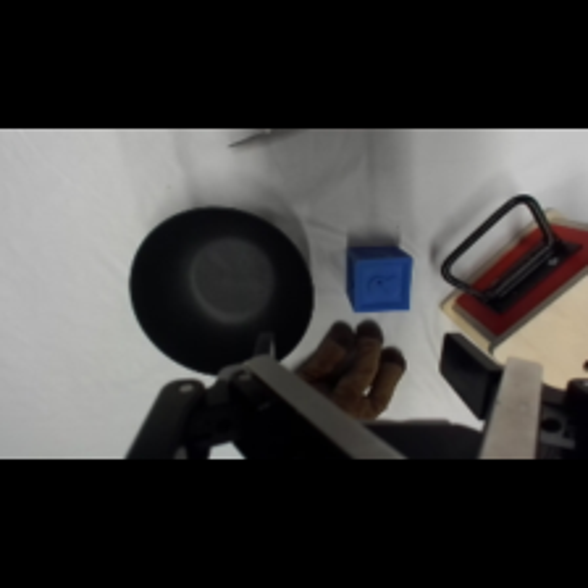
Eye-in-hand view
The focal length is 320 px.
Prompt: So how far away from us is the cube at (x=379, y=276) in this picture? Measure in centimeters.
Response: Around 30.5 centimeters.

Prompt: What distance is point (x=421, y=308) from the camera at? Measure in centimeters.
Response: Around 36.8 centimeters.

Prompt: Depth of point (x=431, y=295) from the viewer? Measure in centimeters.
Response: Around 36.3 centimeters.

Prompt: Say the depth of point (x=111, y=374). Measure in centimeters.
Response: Around 40.3 centimeters.

Prompt: Do you think point (x=14, y=274) or point (x=127, y=423) is closer to the camera?
Response: Point (x=14, y=274).

